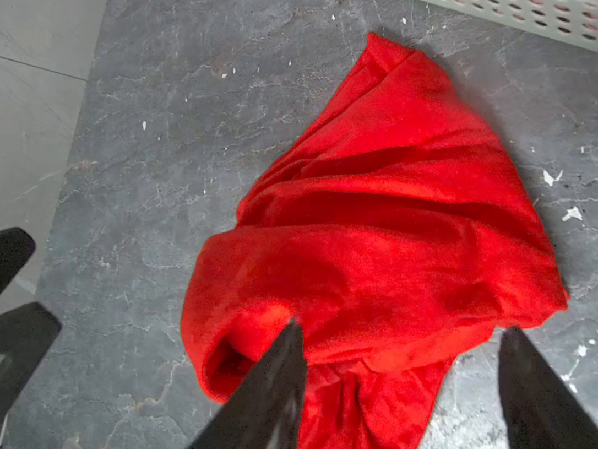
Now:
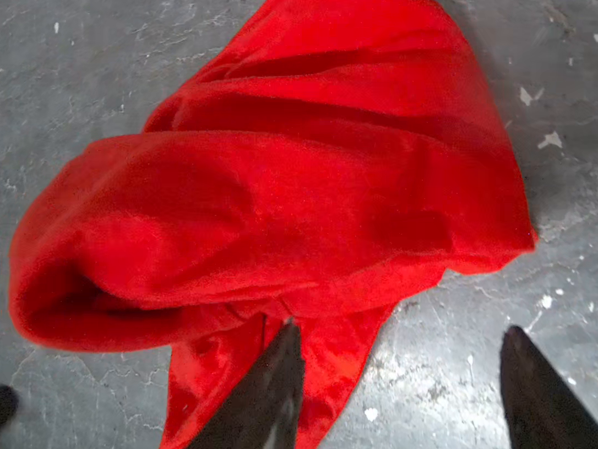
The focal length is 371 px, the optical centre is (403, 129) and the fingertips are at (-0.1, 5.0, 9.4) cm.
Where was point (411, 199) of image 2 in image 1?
[467, 273]
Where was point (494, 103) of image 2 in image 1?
[523, 185]
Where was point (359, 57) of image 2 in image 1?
[413, 154]
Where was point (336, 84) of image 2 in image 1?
[398, 179]
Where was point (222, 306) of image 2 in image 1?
[327, 365]
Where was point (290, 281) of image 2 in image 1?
[381, 344]
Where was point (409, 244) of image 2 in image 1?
[469, 309]
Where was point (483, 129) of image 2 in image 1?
[518, 211]
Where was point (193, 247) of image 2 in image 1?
[310, 320]
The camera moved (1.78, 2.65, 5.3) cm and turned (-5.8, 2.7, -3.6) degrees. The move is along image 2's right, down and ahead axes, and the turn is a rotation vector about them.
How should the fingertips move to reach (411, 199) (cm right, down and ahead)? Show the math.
Match in image 1: (467, 273)
Lens distortion: small, but non-square pixels can throw off triangulation
Depth by eye ~ 15.4 cm
Right of the camera ~ 0.3 cm
Down from the camera ~ 2.7 cm
From the fingertips = (right, down, depth) - fingertips = (0.3, 2.7, 15.4) - (-0.1, 5.0, 9.4) = (0.4, -2.3, 6.0) cm
Between the fingers? no
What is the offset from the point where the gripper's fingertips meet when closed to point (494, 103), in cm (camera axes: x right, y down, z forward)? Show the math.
Match in image 1: (523, 185)
Lens distortion: small, but non-square pixels can throw off triangulation
Depth by eye ~ 18.7 cm
Right of the camera = (x - centre x) * depth / focal length = (494 - 403) * 18.7 / 371 = 4.6 cm
Down from the camera = (y - centre y) * depth / focal length = (103 - 129) * 18.7 / 371 = -1.3 cm
From the fingertips = (right, down, depth) - fingertips = (4.6, -1.3, 18.7) - (-0.1, 5.0, 9.4) = (4.7, -6.3, 9.3) cm
Between the fingers? no
